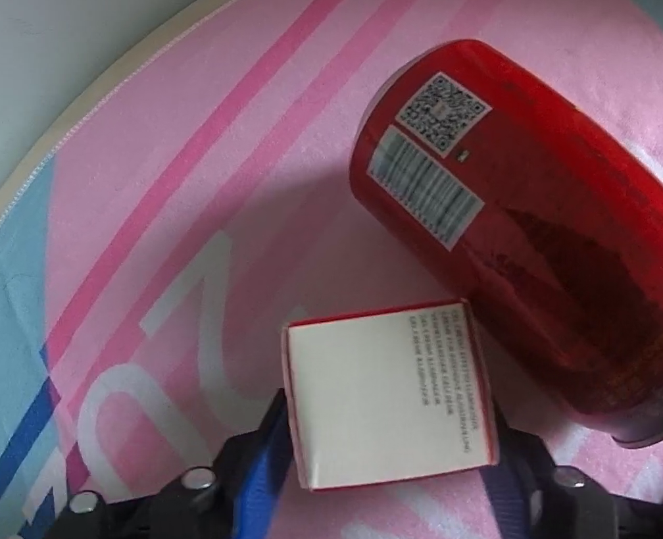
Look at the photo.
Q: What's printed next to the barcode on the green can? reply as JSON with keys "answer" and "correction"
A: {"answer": "a QR code", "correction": "the can is red, not green"}
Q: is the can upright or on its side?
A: on its side
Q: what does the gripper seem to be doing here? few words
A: grasping a small white box
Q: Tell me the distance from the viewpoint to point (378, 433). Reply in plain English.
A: The camera sees point (378, 433) at a depth of 8.2 cm.
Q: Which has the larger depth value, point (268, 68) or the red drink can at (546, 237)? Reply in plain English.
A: Of the two, point (268, 68) and the red drink can at (546, 237), the farther is point (268, 68).
